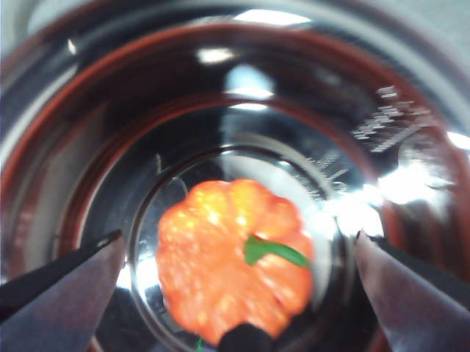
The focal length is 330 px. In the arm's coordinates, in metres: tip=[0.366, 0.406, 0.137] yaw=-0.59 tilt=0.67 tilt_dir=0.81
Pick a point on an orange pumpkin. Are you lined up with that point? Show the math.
Orange pumpkin: pixel (221, 279)
Where the gripper would land if lowered straight down: (237, 240)
Error right in the picture ≈ -0.010 m
Error up in the picture ≈ -0.016 m
Picture right, in the arm's axes = (cos(yaw), sin(yaw)) = (cos(-0.59), sin(-0.59)) = (0.831, -0.556)
Picture up, in the arm's axes = (-sin(yaw), cos(yaw)) = (0.556, 0.831)
Move = error right × picture right + error up × picture up = -0.010 × (0.831, -0.556) + (-0.016) × (0.556, 0.831) = (-0.017, -0.008) m
Goal = tip + move = (0.366, 0.406) + (-0.017, -0.008) = (0.349, 0.398) m
Length of the move = √((-0.017)² + (-0.008)²) = 0.019 m
Lined up (within 0.02 m)? 0.019 < 0.02, so yes
